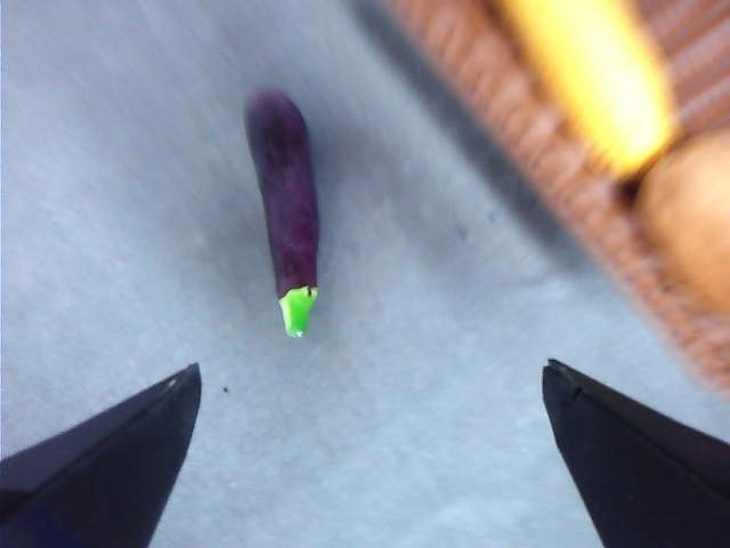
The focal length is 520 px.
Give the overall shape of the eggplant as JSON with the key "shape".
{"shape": "long and slender"}
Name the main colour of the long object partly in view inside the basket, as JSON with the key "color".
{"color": "yellow"}
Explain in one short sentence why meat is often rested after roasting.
Resting lets the juices settle back through the meat so that it stays moist when cut.
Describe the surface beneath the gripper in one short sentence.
It is a plain, greyish surface with a few small dark specks.
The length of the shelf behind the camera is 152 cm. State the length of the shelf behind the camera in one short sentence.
The shelf behind the camera is 152 cm long.
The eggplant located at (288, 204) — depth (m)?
0.345
